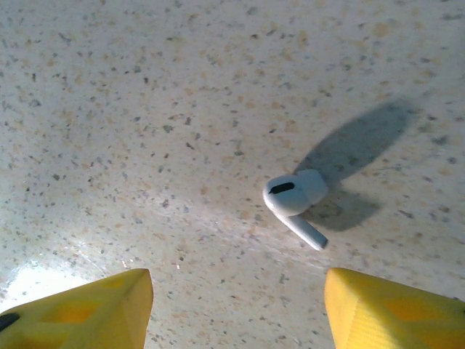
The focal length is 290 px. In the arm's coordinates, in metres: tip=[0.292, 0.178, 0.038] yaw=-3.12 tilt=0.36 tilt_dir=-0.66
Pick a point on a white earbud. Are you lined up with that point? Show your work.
White earbud: pixel (289, 194)
Going straight down, the gripper lands at: (257, 242)
Offset right in the image ≈ 0.014 m
Offset up in the image ≈ 0.026 m
Image right, in the arm's axes = (cos(yaw), sin(yaw)) = (cos(-3.12), sin(-3.12)) = (-1.000, -0.022)
Image up, in the arm's axes = (-sin(yaw), cos(yaw)) = (0.022, -1.000)
Move = offset right * image right + offset up * image up = 0.014 * (-1.000, -0.022) + 0.026 * (0.022, -1.000) = (-0.013, -0.026) m
New position = tip + move = (0.292, 0.178) + (-0.013, -0.026) = (0.279, 0.152) m
Length of the move = sqrt((-0.013)^2 + (-0.026)^2) = 0.029 m
Lined up (within 0.02 m)? 0.029 >= 0.02, so no
